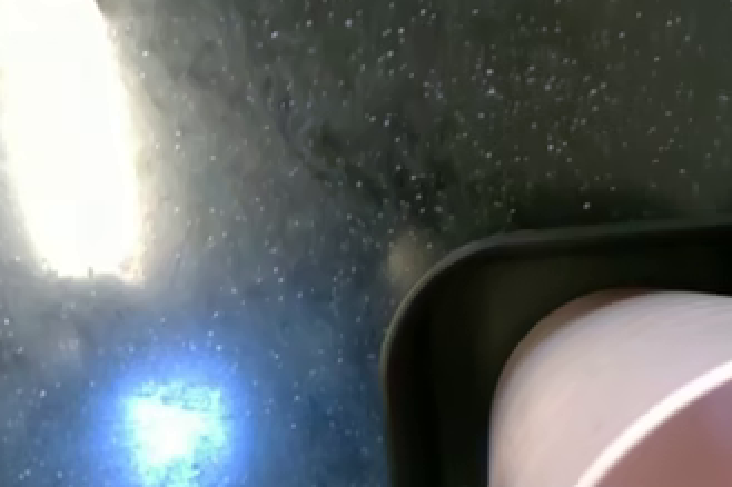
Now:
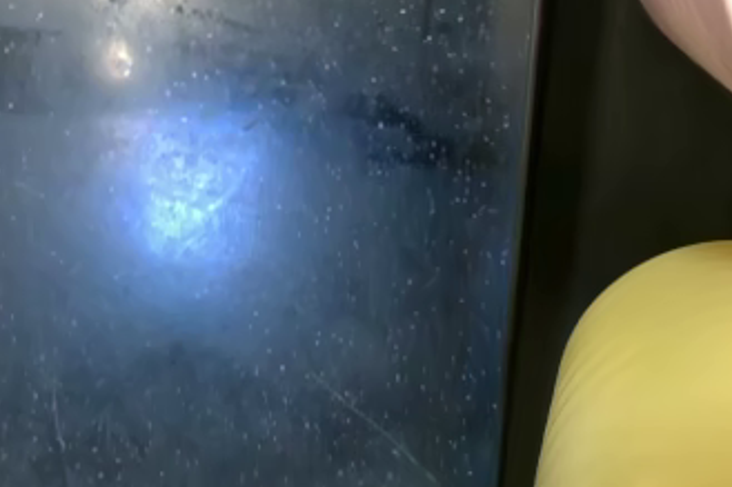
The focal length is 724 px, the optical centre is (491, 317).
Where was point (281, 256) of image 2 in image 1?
out of view
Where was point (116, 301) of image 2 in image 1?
out of view
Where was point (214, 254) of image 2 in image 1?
out of view
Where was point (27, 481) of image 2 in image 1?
out of view
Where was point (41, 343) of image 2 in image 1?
out of view
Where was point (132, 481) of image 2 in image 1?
out of view
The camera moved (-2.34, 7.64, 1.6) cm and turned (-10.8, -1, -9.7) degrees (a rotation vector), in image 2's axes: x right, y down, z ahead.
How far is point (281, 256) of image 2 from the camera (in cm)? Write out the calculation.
In image 1: out of view, so can't triangulate
Depth: about 16.5 cm
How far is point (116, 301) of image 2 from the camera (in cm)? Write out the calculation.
In image 1: out of view, so can't triangulate
Depth: about 16.7 cm
